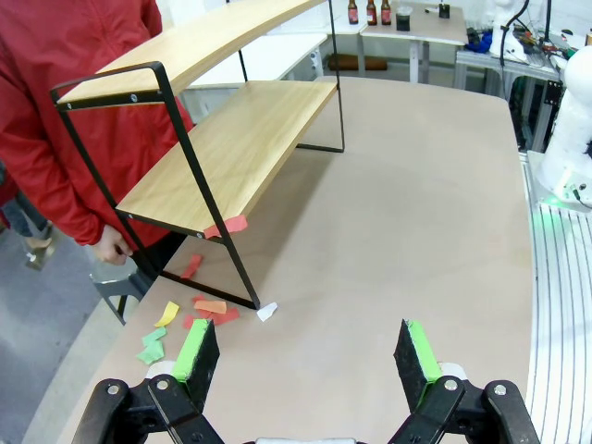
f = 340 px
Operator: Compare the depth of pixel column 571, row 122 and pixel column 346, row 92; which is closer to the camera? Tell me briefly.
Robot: Looks like pixel column 571, row 122.
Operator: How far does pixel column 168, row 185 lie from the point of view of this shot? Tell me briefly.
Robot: Somewhere near 44.8cm.
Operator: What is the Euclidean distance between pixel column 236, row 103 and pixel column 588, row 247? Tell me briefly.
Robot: Looks like 86.9cm.
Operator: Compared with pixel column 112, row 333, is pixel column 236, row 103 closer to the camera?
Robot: yes
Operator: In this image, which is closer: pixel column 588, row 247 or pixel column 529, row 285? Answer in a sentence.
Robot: Pixel column 529, row 285 sits closer.
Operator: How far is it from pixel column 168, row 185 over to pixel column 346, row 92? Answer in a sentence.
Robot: The distance is about 65.1cm.
